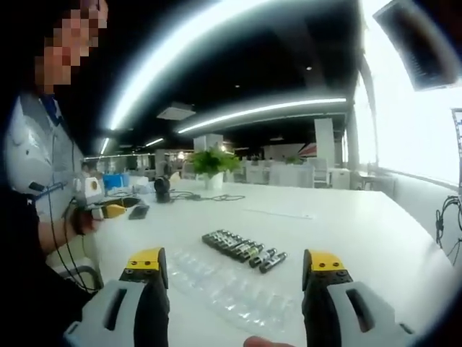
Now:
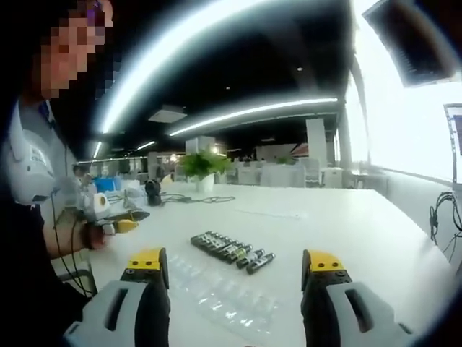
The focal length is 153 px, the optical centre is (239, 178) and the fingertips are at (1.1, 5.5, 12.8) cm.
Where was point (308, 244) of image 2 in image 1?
[318, 245]
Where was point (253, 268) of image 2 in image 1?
[266, 267]
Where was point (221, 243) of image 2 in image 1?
[234, 242]
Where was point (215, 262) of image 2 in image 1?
[228, 260]
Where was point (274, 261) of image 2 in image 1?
[287, 260]
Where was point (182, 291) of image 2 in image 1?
[195, 290]
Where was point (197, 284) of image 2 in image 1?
[209, 283]
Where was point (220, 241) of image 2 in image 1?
[232, 239]
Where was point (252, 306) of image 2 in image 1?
[266, 305]
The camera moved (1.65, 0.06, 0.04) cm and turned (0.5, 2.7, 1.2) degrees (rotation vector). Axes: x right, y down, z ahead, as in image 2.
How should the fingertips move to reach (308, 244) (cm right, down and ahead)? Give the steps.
In image 1: (318, 245)
Lens distortion: too large to triangulate
Depth ~ 31.9 cm
Right of the camera ~ 16.7 cm
Down from the camera ~ 15.9 cm
Offset = (right, down, depth) - fingertips = (16.7, 15.9, 31.9) - (1.1, 5.5, 12.8) = (15.6, 10.4, 19.1) cm
If I closed now, would that point be between the fingertips? no
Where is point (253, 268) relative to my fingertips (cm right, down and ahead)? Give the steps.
In image 1: (266, 267)
Lens distortion: too large to triangulate
Depth ~ 24.7 cm
Right of the camera ~ 2.6 cm
Down from the camera ~ 16.5 cm
Offset = (right, down, depth) - fingertips = (2.6, 16.5, 24.7) - (1.1, 5.5, 12.8) = (1.5, 11.0, 11.9) cm
If I closed now, would that point be between the fingertips? no
